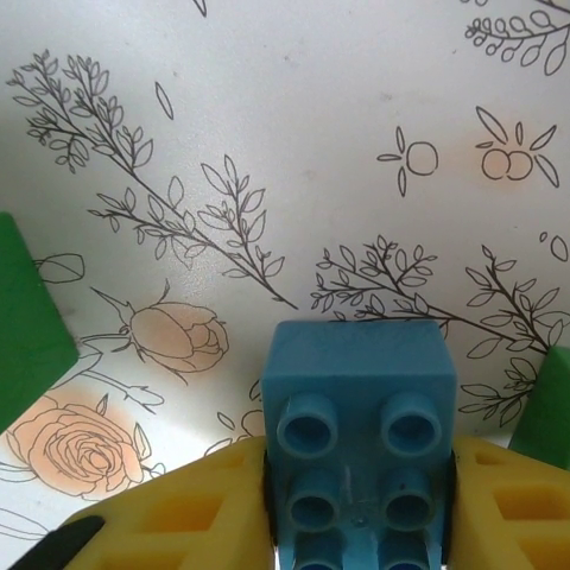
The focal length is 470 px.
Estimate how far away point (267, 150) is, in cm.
7.9
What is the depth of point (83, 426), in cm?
10.0
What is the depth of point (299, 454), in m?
0.075
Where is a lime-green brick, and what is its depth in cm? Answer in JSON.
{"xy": [23, 349], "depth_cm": 8.2}
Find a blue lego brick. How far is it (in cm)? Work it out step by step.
Location: (358, 394)
Opposite edges: (267, 445), (451, 445)
Size in the image = 451 - 267 = 184 px
True size ≈ 3.2 cm
Depth = focal length * true size / size in the image = 470 * 3.2 / 184 = 8.2 cm
